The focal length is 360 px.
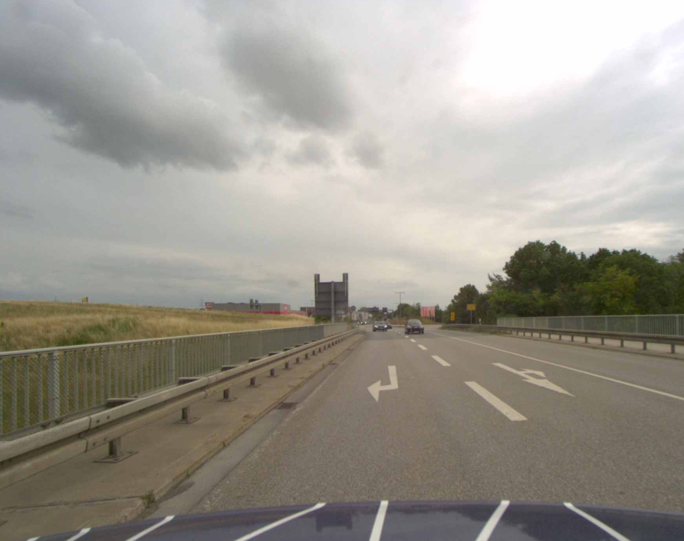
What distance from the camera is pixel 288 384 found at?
8665 mm

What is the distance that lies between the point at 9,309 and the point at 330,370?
198 feet

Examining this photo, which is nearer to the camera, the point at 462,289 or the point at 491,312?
the point at 491,312

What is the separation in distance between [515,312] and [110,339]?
4212 cm

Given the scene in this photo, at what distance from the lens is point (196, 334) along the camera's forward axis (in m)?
35.8

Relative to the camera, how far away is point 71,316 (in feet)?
149

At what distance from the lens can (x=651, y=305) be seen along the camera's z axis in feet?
102

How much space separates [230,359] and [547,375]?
7998 millimetres

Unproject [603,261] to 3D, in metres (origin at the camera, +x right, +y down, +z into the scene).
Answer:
(28.96, -1.16, 36.79)

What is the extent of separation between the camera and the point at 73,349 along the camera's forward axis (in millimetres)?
34552

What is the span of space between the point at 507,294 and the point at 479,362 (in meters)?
37.6

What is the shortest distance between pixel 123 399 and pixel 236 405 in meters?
1.87

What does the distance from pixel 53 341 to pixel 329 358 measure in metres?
34.2

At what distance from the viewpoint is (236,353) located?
30.2ft

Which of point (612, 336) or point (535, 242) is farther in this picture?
point (535, 242)

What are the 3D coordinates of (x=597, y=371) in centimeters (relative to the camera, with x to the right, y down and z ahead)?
(670, 260, 835)

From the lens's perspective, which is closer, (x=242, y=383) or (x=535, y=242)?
(x=242, y=383)

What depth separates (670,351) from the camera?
11.4m

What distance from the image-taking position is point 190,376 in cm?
710

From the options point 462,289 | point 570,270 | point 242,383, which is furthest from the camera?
point 462,289

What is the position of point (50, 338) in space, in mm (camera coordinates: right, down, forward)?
(-27189, 6711, 36835)

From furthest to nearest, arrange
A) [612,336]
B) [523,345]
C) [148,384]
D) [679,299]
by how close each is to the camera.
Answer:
[679,299] → [523,345] → [612,336] → [148,384]

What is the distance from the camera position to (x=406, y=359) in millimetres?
12766
